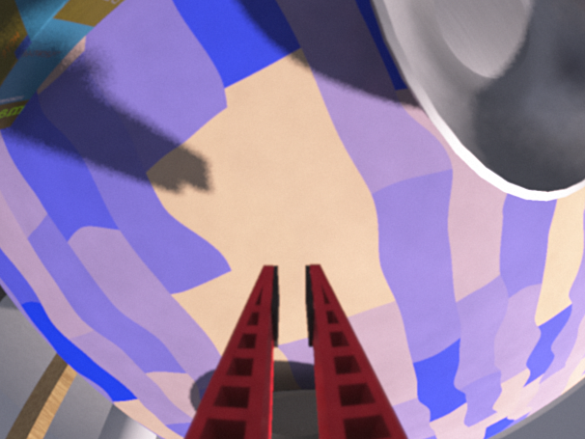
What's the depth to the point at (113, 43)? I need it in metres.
about 0.104 m
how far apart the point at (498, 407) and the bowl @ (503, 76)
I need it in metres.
about 0.382 m
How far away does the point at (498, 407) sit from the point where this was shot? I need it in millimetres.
about 260 mm
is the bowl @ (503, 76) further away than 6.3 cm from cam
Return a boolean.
true
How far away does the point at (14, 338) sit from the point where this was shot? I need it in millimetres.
about 1417 mm
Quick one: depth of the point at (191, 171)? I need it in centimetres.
about 13.2 cm
